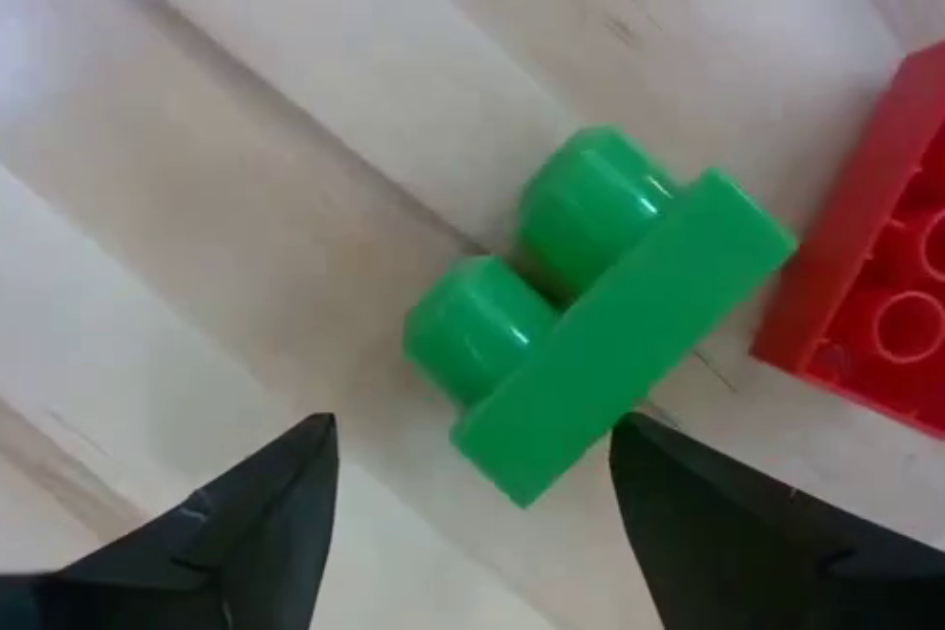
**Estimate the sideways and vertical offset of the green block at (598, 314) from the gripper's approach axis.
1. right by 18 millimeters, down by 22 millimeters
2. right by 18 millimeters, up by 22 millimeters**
2.

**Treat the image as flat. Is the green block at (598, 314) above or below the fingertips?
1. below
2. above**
2.

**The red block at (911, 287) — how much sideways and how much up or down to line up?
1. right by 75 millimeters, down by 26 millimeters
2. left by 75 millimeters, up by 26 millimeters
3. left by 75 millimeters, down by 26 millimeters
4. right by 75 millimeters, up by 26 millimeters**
4.

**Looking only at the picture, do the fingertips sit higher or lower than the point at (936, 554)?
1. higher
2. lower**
1.

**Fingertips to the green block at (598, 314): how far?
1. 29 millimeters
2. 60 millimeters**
1.

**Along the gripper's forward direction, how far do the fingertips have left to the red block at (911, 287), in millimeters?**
10 millimeters

